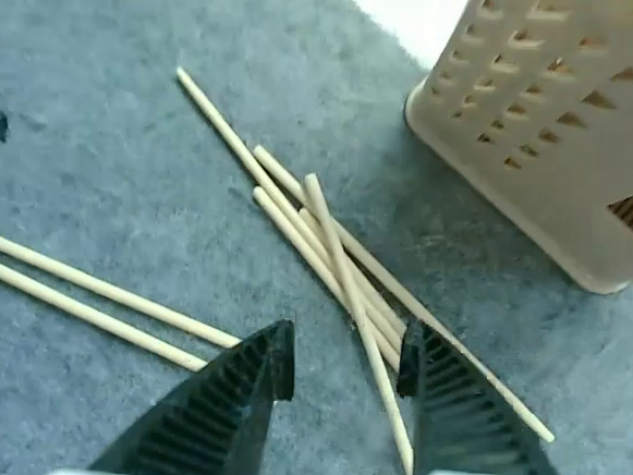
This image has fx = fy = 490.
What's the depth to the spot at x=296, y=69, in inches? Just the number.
10.1

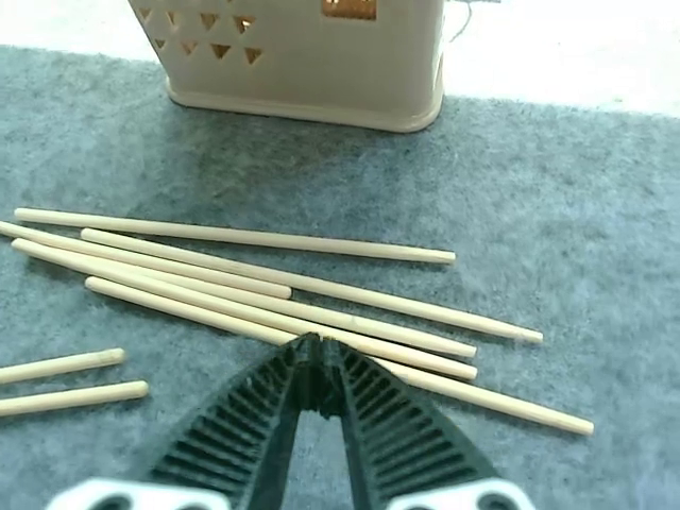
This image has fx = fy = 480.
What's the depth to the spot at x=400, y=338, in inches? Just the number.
7.0

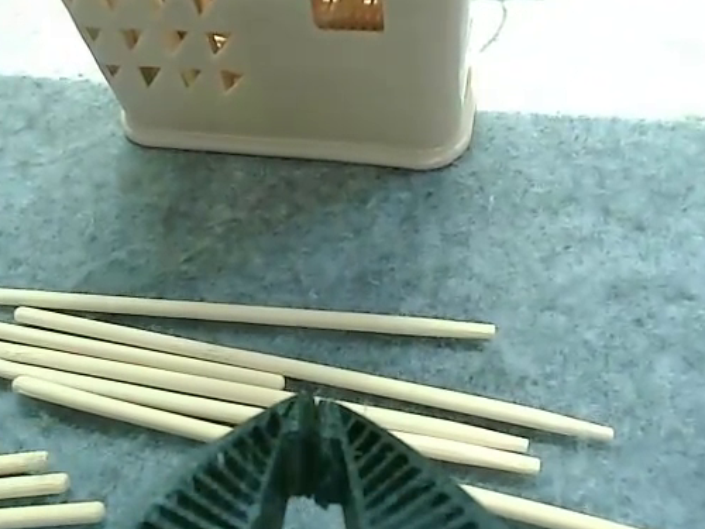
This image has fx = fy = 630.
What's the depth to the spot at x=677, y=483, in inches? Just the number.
6.6

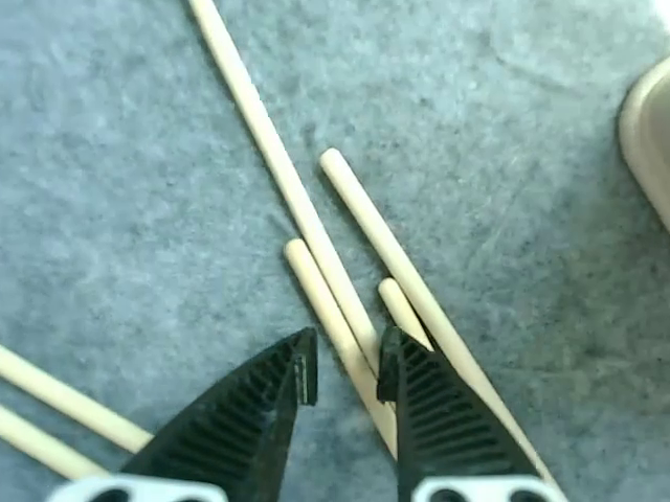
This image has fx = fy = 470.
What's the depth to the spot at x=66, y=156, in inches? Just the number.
4.6

